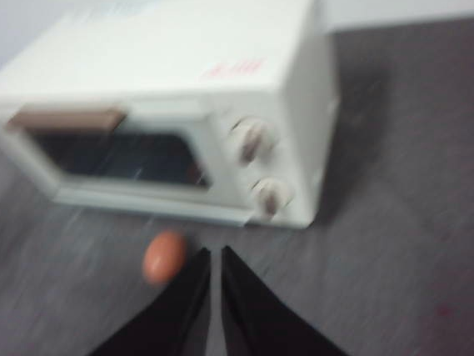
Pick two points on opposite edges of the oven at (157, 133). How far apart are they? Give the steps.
Actual size ≈ 24.9 cm
Edges: (141, 8), (169, 215)
Size in pixels = √((169 - 141)² + (215 - 8)²) = 209 px
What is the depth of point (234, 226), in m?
0.438
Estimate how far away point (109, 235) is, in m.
0.488
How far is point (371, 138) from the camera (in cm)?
47.1
